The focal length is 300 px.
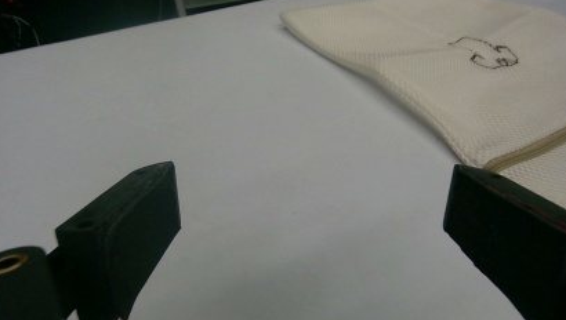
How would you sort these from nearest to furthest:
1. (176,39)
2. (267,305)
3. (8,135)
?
(267,305), (8,135), (176,39)

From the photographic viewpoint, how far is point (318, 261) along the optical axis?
0.574 ft

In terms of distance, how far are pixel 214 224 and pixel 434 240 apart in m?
0.137

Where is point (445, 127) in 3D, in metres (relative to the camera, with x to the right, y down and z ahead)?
(0.136, -0.027, 0.251)

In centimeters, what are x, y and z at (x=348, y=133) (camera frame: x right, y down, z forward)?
(5.6, -2.3, 25.5)

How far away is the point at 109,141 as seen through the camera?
245 mm

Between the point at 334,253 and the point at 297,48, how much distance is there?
261mm

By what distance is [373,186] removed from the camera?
0.706ft

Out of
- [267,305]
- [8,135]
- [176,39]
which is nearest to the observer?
[267,305]

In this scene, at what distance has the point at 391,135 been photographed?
253 millimetres

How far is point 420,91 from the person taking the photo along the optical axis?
28.4 centimetres

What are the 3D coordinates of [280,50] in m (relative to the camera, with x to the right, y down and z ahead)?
(-0.002, -0.131, 0.357)

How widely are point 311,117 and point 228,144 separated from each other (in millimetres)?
78

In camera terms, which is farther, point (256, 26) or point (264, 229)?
point (256, 26)

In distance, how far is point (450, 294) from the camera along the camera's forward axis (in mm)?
161

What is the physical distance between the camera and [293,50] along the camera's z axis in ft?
1.171

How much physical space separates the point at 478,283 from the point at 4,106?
0.402m

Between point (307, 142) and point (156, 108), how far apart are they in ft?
0.471

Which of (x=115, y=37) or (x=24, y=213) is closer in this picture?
(x=24, y=213)

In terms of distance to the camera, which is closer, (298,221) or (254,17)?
(298,221)

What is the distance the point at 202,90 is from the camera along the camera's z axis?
0.297 meters

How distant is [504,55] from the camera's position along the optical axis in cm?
34.4

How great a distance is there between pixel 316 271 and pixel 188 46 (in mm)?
309
